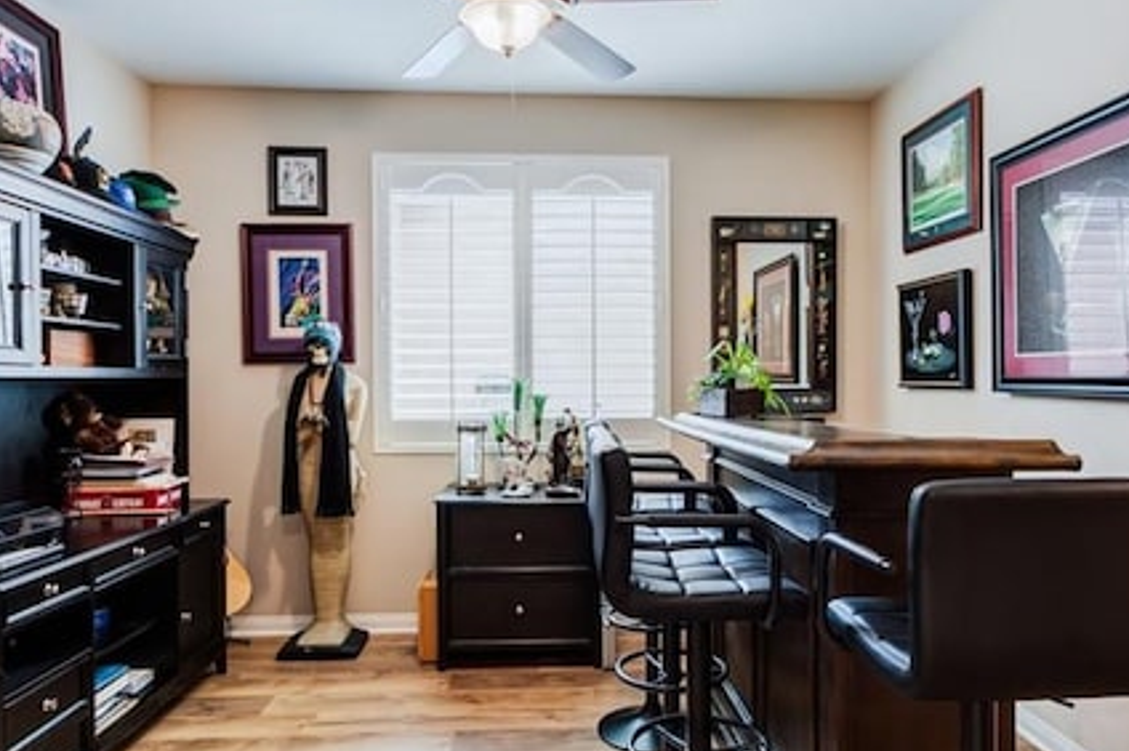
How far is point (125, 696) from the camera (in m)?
2.690
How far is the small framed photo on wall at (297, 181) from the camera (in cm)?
388.1
